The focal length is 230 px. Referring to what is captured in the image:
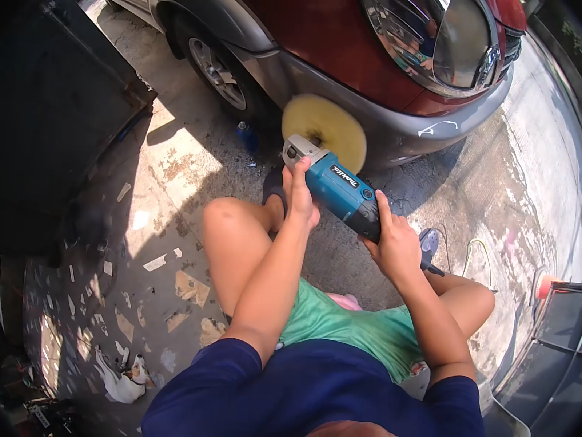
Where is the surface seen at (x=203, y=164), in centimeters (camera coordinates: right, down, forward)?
(-40.0, -24.8, 95.9)

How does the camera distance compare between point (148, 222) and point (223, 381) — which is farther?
point (148, 222)

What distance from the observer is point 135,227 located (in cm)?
94.3

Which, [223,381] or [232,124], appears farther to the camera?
[232,124]

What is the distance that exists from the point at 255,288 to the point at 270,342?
104mm

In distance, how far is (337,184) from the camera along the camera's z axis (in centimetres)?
40.9

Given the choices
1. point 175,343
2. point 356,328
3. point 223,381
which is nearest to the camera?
point 223,381

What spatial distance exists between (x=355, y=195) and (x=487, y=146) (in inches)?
60.04

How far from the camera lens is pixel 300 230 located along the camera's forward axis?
0.42 m

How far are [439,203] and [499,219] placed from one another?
2.464 feet

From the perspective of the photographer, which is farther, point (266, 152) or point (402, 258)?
point (266, 152)

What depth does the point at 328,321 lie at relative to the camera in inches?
18.93

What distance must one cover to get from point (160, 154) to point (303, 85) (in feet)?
2.96

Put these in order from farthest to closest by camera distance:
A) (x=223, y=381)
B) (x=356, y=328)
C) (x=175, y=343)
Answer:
(x=175, y=343)
(x=356, y=328)
(x=223, y=381)

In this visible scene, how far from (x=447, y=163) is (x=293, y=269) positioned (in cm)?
116.1

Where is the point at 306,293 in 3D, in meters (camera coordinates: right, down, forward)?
(0.037, 0.173, 0.497)

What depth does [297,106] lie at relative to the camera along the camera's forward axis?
47.9 centimetres

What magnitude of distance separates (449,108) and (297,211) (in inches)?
16.56

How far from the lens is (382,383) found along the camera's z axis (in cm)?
26.0

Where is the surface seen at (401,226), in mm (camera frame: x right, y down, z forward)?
(200, 14, 371)

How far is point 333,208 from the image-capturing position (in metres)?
0.43

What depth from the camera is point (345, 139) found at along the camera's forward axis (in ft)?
1.49

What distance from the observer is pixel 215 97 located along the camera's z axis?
98.8cm
